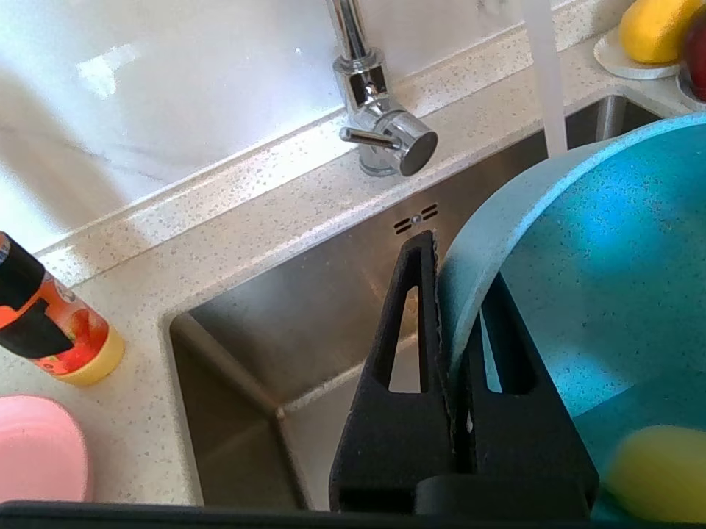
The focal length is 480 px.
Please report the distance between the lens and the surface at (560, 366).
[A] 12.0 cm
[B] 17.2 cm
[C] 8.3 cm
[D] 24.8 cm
B
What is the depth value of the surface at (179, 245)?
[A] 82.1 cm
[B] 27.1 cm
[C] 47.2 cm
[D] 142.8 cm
C
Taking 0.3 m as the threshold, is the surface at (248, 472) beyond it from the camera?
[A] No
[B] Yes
B
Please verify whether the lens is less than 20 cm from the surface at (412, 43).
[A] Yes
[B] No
B
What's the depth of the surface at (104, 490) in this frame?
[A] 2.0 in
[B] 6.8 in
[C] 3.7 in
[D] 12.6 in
D
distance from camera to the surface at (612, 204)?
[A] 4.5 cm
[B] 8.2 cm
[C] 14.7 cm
C
